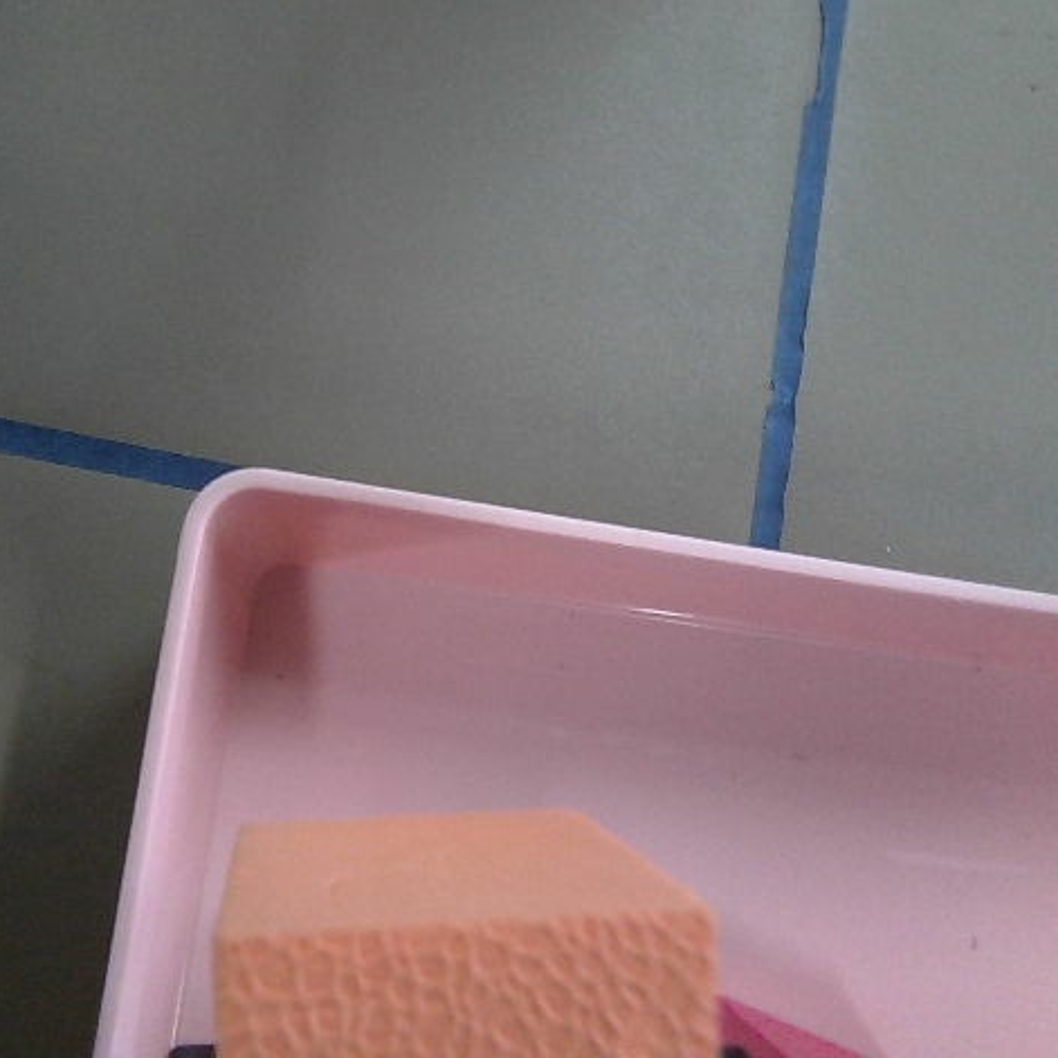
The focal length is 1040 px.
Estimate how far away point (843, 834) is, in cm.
32.1
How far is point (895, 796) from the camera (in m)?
0.32
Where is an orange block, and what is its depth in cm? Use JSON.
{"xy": [441, 935], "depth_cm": 12.9}
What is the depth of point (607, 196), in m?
0.34
